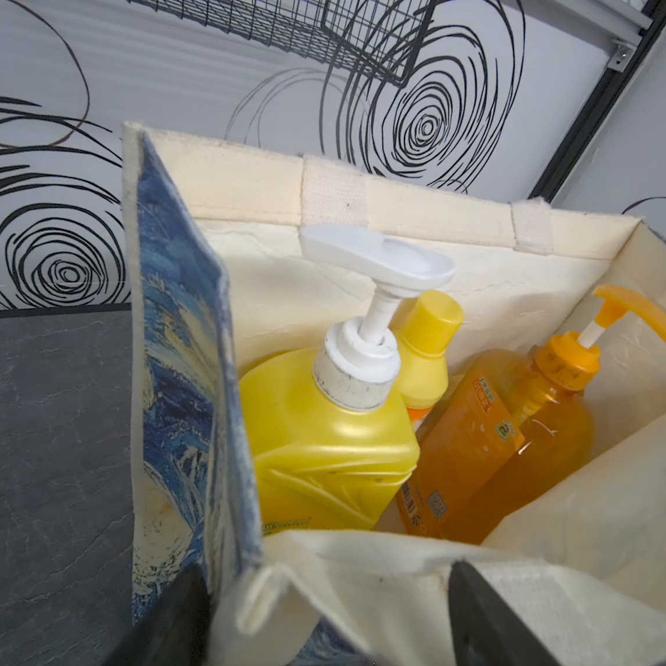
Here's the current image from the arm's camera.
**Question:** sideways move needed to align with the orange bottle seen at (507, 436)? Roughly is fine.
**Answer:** 0.13 metres to the right

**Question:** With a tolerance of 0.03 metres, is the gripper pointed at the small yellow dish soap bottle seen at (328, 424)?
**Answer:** yes

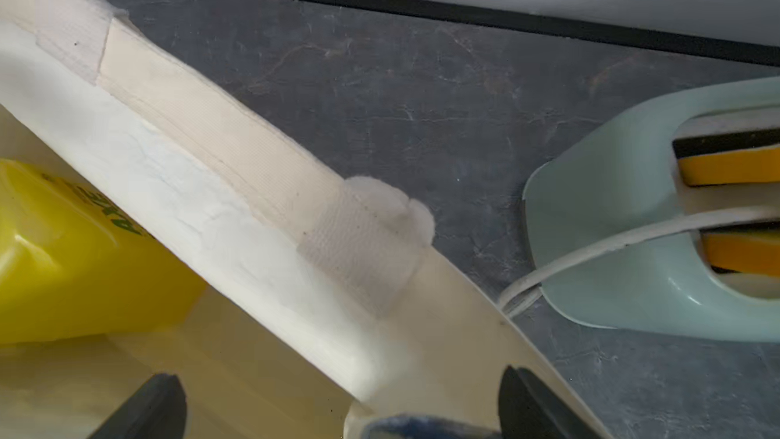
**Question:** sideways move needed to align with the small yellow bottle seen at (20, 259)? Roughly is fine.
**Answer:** 0.15 metres to the left

